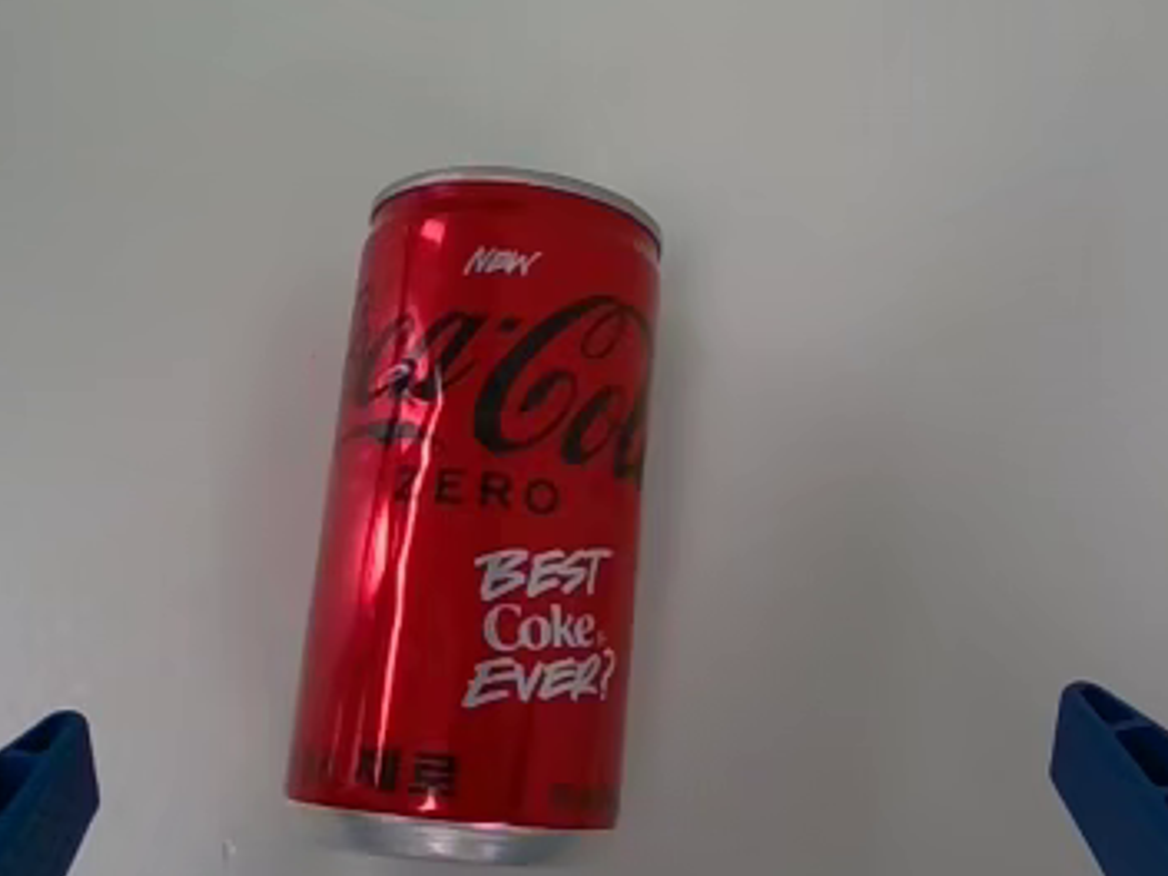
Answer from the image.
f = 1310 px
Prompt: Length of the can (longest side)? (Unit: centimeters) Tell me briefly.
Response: 10.2 cm.

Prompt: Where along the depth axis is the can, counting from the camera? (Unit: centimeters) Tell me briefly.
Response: The depth is 19.2 cm.

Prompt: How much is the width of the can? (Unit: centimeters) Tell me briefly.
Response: 4.9 cm, roughly.

